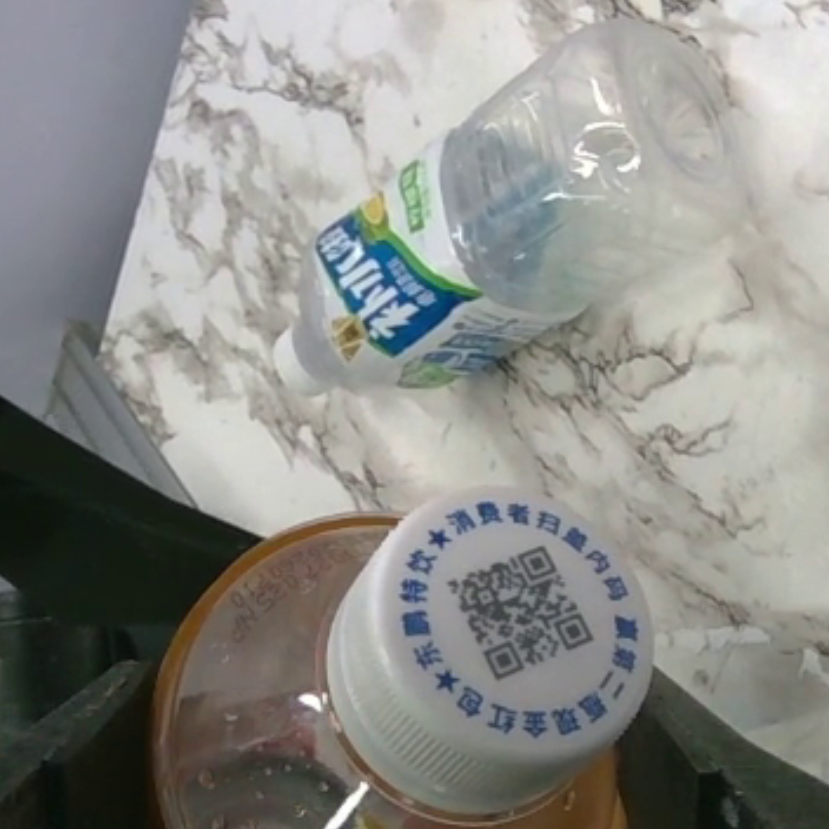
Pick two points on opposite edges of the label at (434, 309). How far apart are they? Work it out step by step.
Real size ≈ 6.9 cm
Opposite edges: (359, 207), (478, 368)
Size in the image = √((478 - 359)² + (368 - 207)²) = 200 px
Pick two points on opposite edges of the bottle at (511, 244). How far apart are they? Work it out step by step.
Real size ≈ 6.7 cm
Opposite edges: (450, 134), (556, 323)
Size in the image = √((556 - 450)² + (323 - 134)²) = 217 px
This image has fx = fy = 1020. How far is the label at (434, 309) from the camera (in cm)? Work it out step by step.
Distance from the camera = focal length × real size / size in the image = 1020 × 6.9 / 200 = 35.2 cm
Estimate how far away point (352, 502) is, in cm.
46.3
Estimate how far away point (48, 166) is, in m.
0.610
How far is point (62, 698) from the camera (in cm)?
43.0
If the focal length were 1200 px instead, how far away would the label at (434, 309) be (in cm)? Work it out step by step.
Distance from the camera = focal length × real size / size in the image = 1200 × 6.9 / 200 = 41.4 cm
